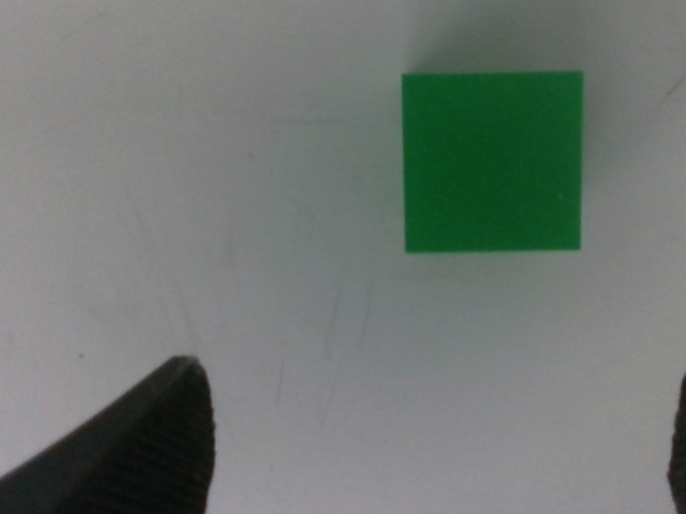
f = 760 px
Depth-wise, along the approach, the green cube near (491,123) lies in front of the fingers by 0.096 m.
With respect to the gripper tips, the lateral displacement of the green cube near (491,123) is 0.017 m right.
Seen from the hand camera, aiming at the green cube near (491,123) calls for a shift up.
